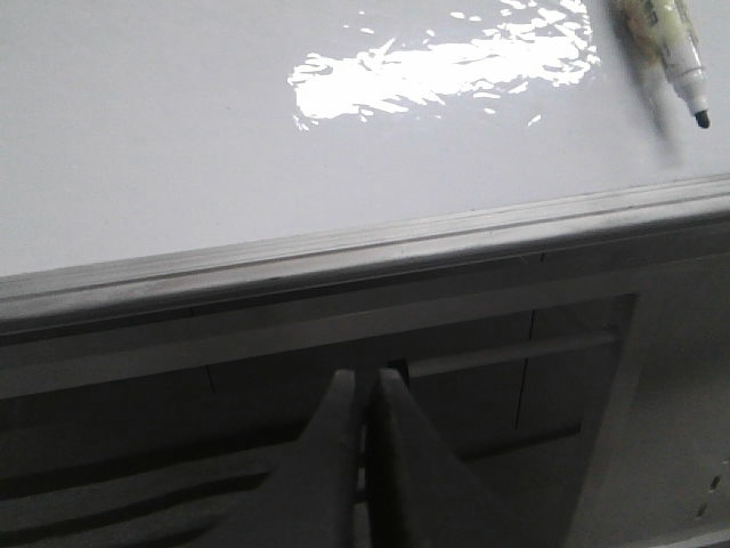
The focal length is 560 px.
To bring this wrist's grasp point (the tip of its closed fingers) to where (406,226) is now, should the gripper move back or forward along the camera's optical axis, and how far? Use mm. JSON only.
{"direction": "forward", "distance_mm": 129}

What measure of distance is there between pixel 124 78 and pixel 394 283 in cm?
14.7

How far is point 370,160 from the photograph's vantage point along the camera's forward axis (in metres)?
0.251

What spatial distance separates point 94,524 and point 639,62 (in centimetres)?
40.3

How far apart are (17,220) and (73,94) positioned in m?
0.058

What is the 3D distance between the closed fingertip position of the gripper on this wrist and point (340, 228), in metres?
0.135

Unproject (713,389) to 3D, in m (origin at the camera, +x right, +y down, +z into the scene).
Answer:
(0.264, 0.105, 0.432)

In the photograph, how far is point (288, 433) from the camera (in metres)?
0.349

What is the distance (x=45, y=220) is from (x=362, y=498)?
0.188 meters

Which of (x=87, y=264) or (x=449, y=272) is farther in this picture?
(x=449, y=272)

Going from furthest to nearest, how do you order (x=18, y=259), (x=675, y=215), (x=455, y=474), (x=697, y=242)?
(x=697, y=242)
(x=675, y=215)
(x=18, y=259)
(x=455, y=474)

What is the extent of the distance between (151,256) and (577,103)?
0.204 meters

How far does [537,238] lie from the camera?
0.247 meters

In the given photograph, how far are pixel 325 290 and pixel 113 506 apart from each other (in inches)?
8.58

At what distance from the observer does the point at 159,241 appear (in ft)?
0.768

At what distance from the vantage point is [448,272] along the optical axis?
0.255 m

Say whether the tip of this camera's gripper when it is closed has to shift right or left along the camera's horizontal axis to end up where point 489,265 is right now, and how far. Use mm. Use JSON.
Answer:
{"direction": "right", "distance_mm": 57}

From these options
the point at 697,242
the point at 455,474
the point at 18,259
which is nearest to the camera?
the point at 455,474

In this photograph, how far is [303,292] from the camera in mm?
243

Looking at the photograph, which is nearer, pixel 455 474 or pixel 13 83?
pixel 455 474

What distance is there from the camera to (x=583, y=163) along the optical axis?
26.1cm

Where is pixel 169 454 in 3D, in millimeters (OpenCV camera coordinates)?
(-116, 120, 336)

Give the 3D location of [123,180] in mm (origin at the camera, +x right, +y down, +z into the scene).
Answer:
(-101, -29, 237)

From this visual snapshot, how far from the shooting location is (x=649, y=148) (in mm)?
266

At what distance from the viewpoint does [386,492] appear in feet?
0.276

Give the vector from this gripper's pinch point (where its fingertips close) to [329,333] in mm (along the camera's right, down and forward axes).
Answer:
(-18, 8, 162)

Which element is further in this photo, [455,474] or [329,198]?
[329,198]
